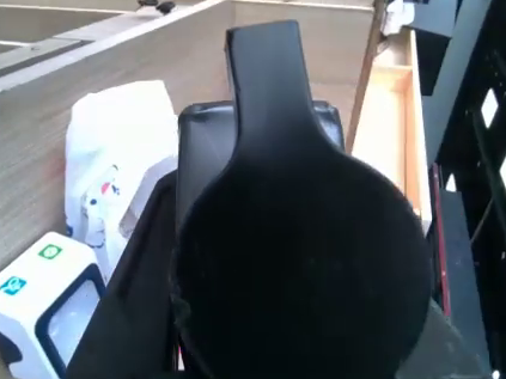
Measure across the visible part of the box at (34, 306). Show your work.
Real span ~ 13.3 cm
Edge pixels: (11, 371), (60, 234)
Apparent span = sqrt((60 - 11)**2 + (371 - 234)**2) = 145 px
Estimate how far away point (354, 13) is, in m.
0.649
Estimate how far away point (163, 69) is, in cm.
50.8
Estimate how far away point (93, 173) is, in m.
0.366
